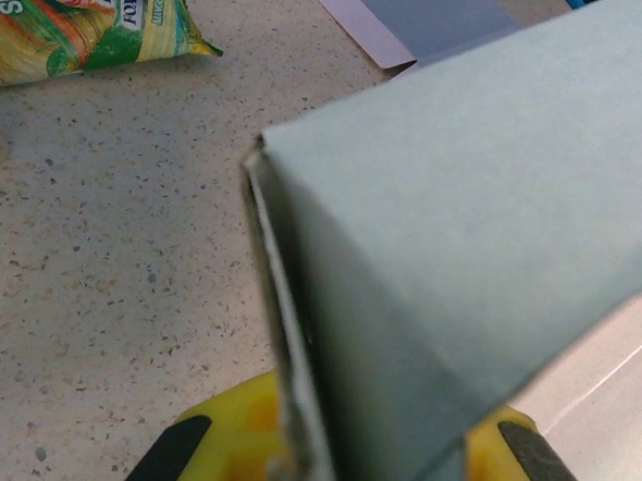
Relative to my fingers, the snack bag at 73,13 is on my left.
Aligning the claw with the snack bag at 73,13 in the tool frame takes 6.3 inches to the left and 2.7 inches up.
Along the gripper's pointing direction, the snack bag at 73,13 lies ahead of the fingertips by 7.5 inches.
